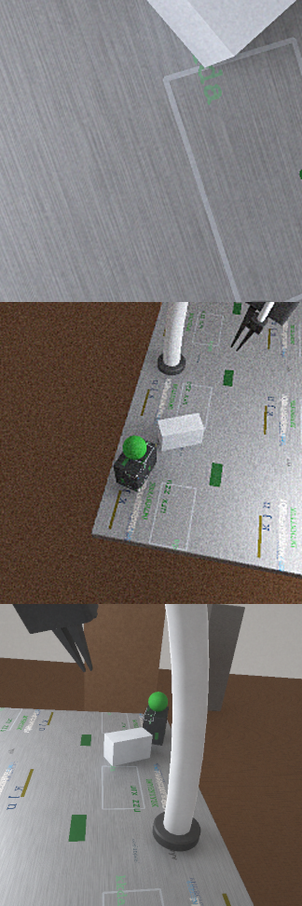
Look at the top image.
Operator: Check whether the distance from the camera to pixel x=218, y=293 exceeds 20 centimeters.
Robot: Yes.
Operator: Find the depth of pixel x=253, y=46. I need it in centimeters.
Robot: About 35.4 centimeters.
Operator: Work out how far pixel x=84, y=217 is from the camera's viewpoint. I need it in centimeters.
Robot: About 34.6 centimeters.
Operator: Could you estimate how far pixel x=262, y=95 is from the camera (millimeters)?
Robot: About 356 millimeters.
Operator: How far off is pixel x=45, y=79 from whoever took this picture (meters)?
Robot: About 0.339 meters.
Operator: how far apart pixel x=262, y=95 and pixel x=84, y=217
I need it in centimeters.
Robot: About 13.1 centimeters.
